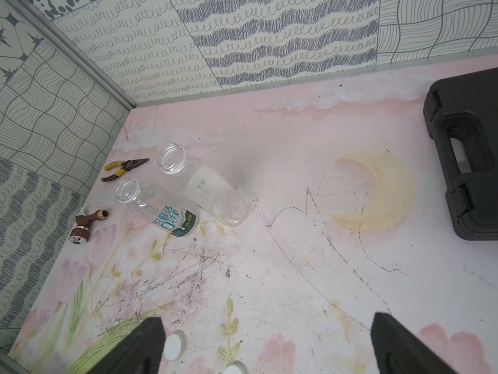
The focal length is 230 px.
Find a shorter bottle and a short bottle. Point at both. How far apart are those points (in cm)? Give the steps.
Shorter bottle: pixel (164, 209), depth ≈ 41.0 cm
Short bottle: pixel (194, 181), depth ≈ 33.4 cm
Offset across the image ≈ 8.7 cm
Depth offset = 41.0 − 33.4 = 7.6 cm
Distance = √(offset across the image² + depth offset²) = √(8.7² + 7.6²) = 11.6 cm
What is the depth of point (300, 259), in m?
0.39
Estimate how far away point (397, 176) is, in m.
0.39
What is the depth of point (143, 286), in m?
0.48
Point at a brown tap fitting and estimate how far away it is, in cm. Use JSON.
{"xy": [79, 237], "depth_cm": 57.7}
